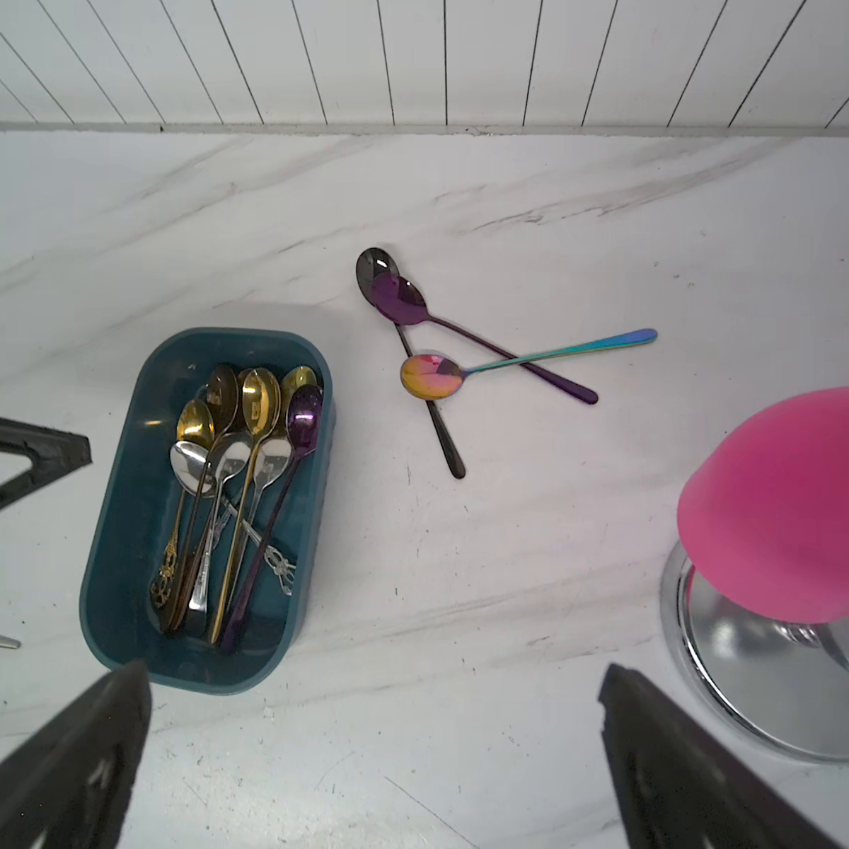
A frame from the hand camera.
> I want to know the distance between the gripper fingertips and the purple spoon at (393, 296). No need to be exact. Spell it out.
three hundred fifty-three millimetres
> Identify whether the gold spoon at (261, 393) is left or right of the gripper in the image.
left
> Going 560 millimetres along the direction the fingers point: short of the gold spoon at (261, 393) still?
no
